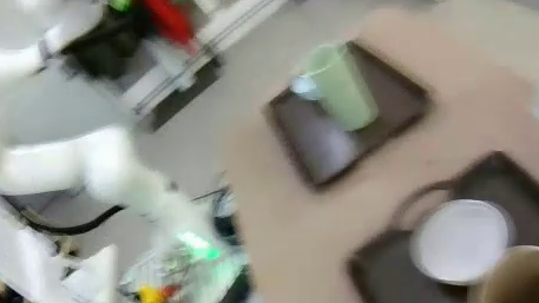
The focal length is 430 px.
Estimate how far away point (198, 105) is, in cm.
373.5
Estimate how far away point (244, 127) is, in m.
1.10
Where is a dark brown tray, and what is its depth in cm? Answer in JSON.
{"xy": [324, 150], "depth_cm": 83.1}
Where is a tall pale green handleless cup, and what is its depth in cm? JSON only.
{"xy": [346, 97], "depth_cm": 74.1}
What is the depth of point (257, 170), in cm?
94.0
